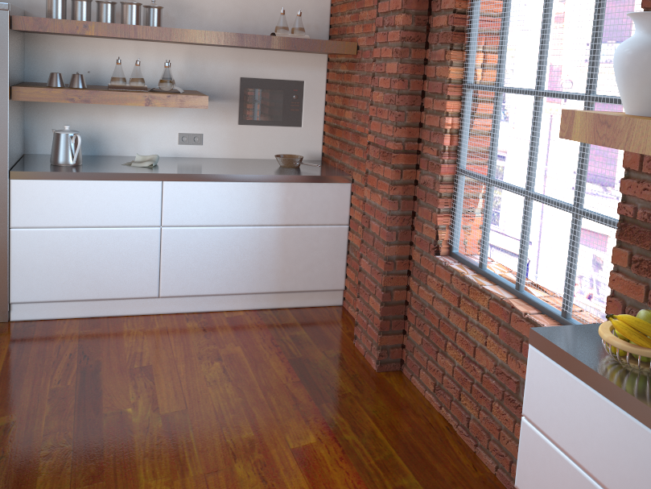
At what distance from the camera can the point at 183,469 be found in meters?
2.83

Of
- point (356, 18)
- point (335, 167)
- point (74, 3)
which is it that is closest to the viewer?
point (74, 3)

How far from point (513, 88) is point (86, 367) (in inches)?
96.4

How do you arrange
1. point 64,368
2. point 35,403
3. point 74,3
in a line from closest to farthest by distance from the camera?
point 35,403
point 64,368
point 74,3

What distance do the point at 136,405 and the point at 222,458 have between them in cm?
59

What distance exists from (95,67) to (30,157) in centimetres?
70

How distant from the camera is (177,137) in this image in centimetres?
484

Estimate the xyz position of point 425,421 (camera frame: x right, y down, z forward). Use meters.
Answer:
(0.45, 0.79, 3.28)

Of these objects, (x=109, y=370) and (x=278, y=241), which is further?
(x=278, y=241)

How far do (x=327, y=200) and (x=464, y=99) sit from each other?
151 cm

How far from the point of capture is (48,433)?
3034mm

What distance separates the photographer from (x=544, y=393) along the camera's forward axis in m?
1.94

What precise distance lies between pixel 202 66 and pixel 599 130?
357 centimetres

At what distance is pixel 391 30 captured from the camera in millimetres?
3489

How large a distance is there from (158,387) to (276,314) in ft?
3.83

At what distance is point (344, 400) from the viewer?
3437 mm

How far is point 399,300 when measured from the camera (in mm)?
3707

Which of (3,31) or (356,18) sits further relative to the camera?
(356,18)

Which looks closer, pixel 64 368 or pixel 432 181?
pixel 432 181

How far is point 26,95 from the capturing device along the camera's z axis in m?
3.91

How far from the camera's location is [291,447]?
3016mm

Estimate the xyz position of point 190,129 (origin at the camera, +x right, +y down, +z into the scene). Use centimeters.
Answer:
(-93, -79, 485)

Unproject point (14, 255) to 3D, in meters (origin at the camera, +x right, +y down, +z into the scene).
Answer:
(-1.73, 0.06, 4.07)
